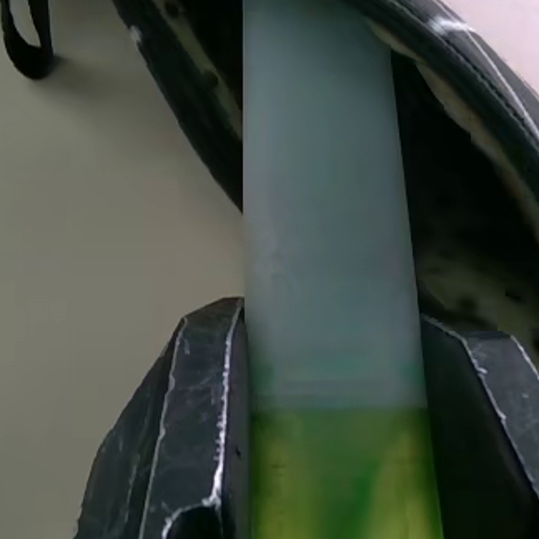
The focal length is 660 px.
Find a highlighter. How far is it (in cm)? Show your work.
Location: (326, 285)
Edge pixels: (247, 315), (418, 311)
Size in pixels = √((418 - 247)² + (315 - 311)²) = 171 px
True size ≈ 2.3 cm
Distance from the camera = focal length · true size / size in pixels = 660 · 2.3 / 171 = 8.9 cm
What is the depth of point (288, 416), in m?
0.081
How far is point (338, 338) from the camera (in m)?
0.085
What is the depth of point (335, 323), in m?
0.086
